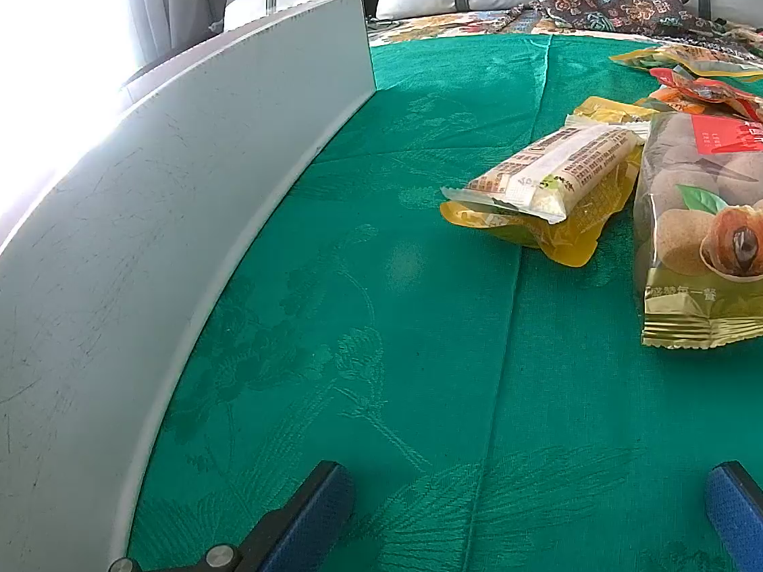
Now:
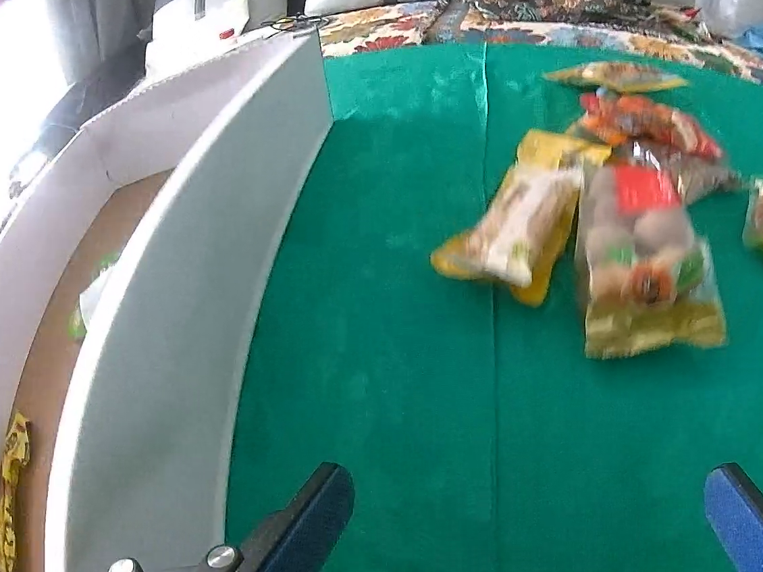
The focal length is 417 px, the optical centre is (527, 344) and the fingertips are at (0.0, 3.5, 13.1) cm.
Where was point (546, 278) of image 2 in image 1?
[593, 241]
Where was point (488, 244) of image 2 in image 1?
[511, 174]
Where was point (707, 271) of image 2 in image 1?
out of view
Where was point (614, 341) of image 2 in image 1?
[685, 327]
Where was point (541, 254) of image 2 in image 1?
[586, 202]
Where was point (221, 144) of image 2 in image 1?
[226, 61]
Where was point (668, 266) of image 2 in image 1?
out of view
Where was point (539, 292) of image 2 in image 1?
[580, 254]
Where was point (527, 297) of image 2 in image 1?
[564, 257]
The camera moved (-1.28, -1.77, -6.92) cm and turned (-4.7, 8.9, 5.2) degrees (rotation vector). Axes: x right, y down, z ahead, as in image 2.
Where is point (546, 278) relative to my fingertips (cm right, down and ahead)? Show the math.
In image 1: (593, 241)
Lens distortion: small
Corrected for the turn = (593, 241) rotated by (4.7, -8.9, -5.2) degrees = (517, 202)
Disparity in y = 202 - 278 = -76 px
Pixels from centre = 202 - 344 = -142 px
Depth = (focal length × move down - pixels from centre × move ahead) / disparity = (417 × (-1.77) - (-142) × (-6.92)) / (-76) = (-738.09 - 982.64) / (-76) = -1720.73 / (-76) = 22.6 cm
Right of the camera = (x - centre x) × depth / focal length = (546 - 527) × 22.6 / 417 = 1.0 cm
Down from the camera = (y - centre y) × depth / focal length = (278 - 344) × 22.6 / 417 = -3.6 cm
Offset = (right, down, depth) - fingertips = (1.0, -3.6, 22.6) - (0.0, 3.5, 13.1) = (1.0, -7.1, 9.5) cm
Between the fingers? no
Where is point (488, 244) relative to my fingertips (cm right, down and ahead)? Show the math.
In image 1: (511, 174)
Lens distortion: small
Corrected for the turn = (511, 174) rotated by (4.7, -8.9, -5.2) degrees = (425, 134)
Disparity in y = 134 - 244 = -110 px
Pixels from centre = 134 - 344 = -210 px
Depth = (focal length × move down - pixels from centre × move ahead) / disparity = (417 × (-1.77) - (-210) × (-6.92)) / (-110) = (-738.09 - 1453.2) / (-110) = -2191.29 / (-110) = 19.9 cm
Right of the camera = (x - centre x) × depth / focal length = (488 - 527) × 19.9 / 417 = -1.9 cm
Down from the camera = (y - centre y) × depth / focal length = (244 - 344) × 19.9 / 417 = -4.8 cm
Offset = (right, down, depth) - fingertips = (-1.9, -4.8, 19.9) - (0.0, 3.5, 13.1) = (-1.9, -8.3, 6.8) cm
Between the fingers? no
